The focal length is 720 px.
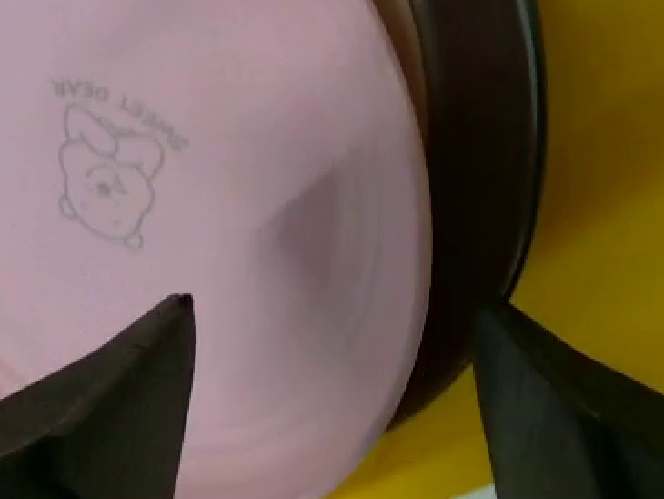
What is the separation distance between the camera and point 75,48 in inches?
7.22

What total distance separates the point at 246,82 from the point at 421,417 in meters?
0.088

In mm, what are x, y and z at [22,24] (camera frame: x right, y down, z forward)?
(-82, -60, 188)

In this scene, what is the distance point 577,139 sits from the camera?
0.540 ft

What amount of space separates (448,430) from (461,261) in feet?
0.128

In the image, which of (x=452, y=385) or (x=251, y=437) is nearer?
(x=452, y=385)

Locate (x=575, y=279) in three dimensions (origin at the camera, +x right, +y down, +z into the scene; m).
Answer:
(0.056, 0.007, 0.163)

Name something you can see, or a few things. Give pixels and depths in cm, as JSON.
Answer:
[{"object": "dark-rimmed plate", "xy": [472, 71], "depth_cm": 13.1}]

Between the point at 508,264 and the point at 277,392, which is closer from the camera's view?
the point at 508,264

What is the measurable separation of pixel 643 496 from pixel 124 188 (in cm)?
15.8

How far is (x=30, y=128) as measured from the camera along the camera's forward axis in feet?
0.662

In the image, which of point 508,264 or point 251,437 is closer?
point 508,264

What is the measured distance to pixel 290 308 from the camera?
0.183 m

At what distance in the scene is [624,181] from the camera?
16.3cm

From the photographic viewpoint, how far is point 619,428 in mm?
80

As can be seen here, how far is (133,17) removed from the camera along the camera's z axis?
0.171 metres

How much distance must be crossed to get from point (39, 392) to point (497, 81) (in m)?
0.091

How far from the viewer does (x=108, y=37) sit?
0.581 ft
